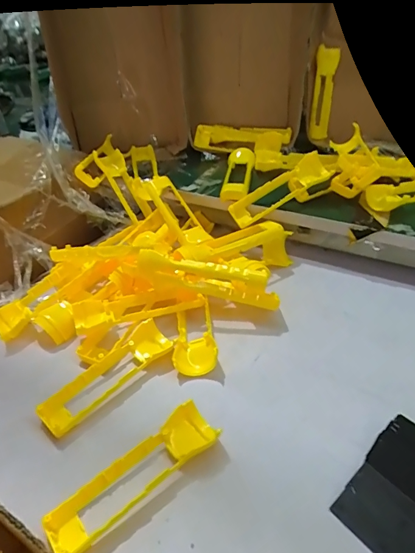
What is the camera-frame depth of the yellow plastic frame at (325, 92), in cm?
75.7
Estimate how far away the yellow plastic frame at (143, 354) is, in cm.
44.4
